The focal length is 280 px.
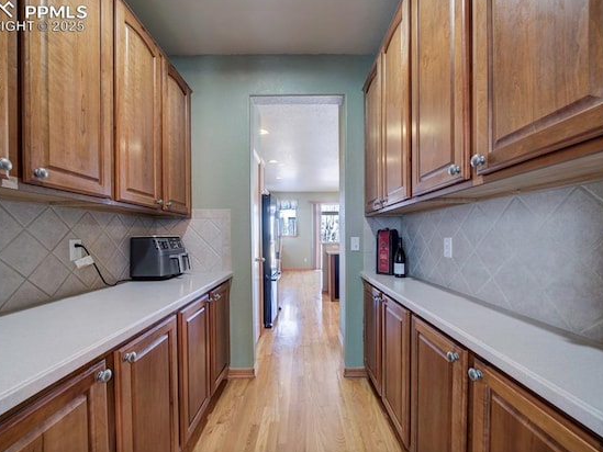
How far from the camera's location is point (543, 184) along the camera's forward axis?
0.95m

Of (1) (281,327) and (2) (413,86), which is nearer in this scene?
(2) (413,86)

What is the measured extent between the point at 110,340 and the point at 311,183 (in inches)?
279

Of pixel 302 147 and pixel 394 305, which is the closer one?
pixel 394 305

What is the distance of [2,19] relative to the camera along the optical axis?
832mm

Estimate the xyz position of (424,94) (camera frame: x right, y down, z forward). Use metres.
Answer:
(0.55, -0.59, 1.25)

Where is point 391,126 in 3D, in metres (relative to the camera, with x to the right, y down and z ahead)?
(0.53, -0.59, 1.64)

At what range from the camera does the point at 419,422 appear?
3.99ft

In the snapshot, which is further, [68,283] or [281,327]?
[281,327]

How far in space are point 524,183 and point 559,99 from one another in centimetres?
37

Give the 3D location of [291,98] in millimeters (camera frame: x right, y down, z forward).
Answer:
(-84, -1059, 2280)

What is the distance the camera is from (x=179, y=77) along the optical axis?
1.99m

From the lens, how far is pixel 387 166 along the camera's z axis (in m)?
1.72

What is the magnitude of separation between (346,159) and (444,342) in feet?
5.35

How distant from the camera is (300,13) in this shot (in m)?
1.83

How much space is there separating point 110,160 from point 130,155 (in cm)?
16

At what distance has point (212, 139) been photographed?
2251 mm

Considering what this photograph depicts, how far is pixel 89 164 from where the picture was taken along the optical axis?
1.16 m

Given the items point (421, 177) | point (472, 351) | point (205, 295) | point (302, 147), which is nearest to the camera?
point (472, 351)

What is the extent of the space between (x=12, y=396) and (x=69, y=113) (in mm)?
984

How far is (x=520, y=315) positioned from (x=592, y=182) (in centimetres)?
52

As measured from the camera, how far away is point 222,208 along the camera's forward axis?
7.43ft

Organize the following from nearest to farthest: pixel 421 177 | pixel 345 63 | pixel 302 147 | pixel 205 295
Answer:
pixel 421 177
pixel 205 295
pixel 345 63
pixel 302 147
